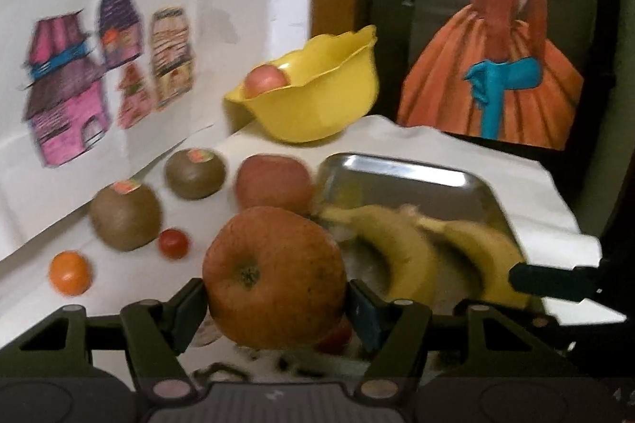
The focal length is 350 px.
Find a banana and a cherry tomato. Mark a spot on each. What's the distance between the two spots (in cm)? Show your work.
Banana: at (390, 230), depth ≈ 26.3 cm
Cherry tomato: at (173, 241), depth ≈ 25.9 cm
Offset across the image ≈ 16.7 cm
Depth offset = 26.3 − 25.9 = 0.4 cm
Distance = √(offset across the image² + depth offset²) = √(16.7² + 0.4²) = 16.7 cm
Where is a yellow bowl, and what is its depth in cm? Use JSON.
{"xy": [332, 90], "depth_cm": 38.6}
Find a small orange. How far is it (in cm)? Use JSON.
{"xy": [70, 275], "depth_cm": 21.1}
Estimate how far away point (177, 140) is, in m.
0.380
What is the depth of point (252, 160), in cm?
29.4
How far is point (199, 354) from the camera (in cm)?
19.2
